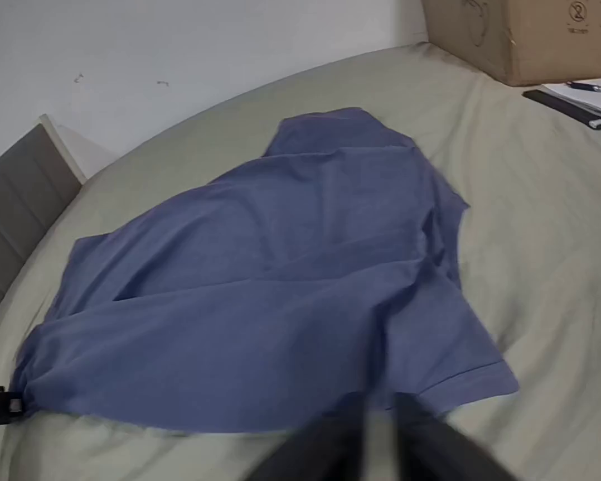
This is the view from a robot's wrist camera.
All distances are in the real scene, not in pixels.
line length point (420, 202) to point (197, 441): 26.8 centimetres.
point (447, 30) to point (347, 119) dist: 54.6 centimetres.
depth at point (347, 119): 43.2 centimetres.
